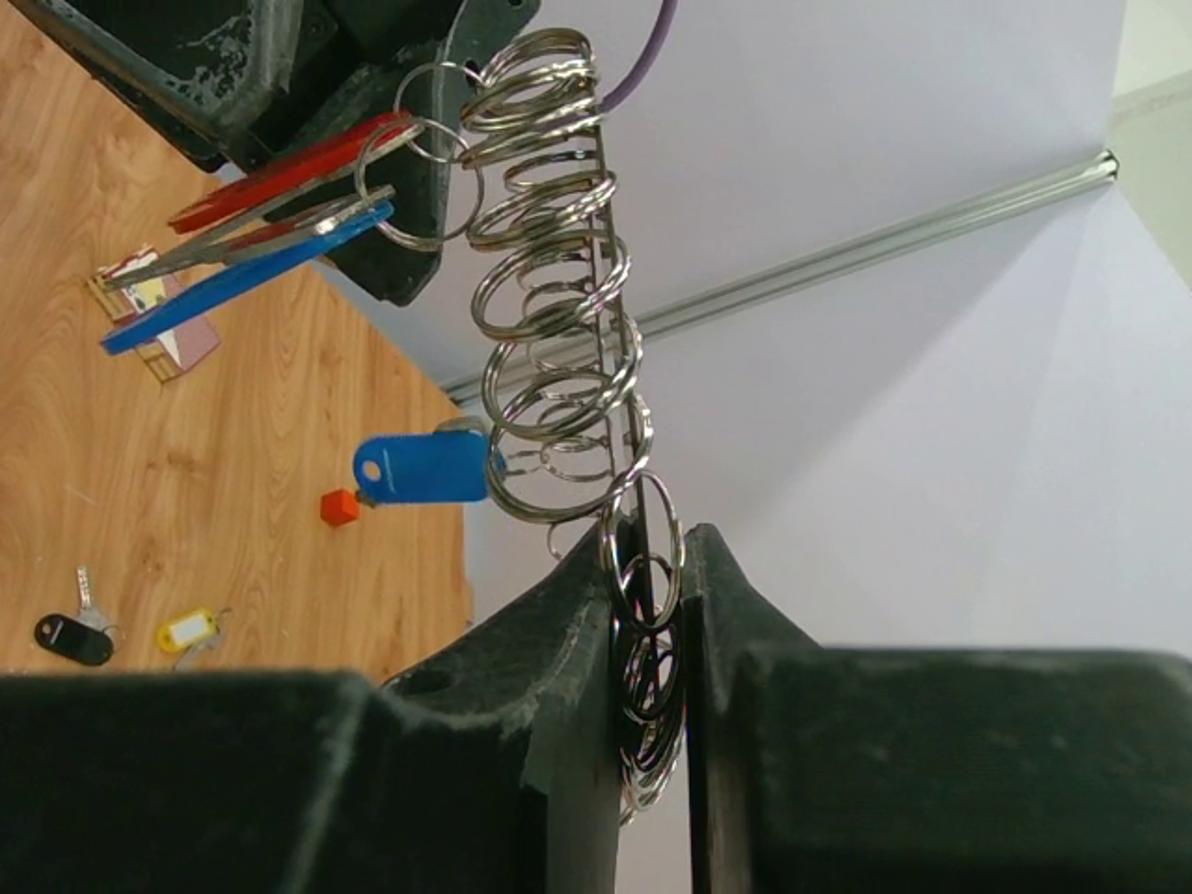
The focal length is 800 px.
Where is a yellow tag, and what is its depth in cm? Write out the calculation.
Pixel: (185, 632)
Edges: (159, 644), (215, 616)
Size in pixels = √((215 − 159)² + (644 − 616)²) = 63 px
Real size ≈ 4.2 cm
Distance = focal length × real size / size in pixels = 800 × 4.2 / 63 = 53.3 cm
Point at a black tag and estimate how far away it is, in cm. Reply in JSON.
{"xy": [64, 637], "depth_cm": 48.2}
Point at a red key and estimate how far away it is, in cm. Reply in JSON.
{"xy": [328, 157], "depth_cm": 17.7}
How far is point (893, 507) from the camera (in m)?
0.899
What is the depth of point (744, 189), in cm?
97.7
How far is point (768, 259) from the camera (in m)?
1.080
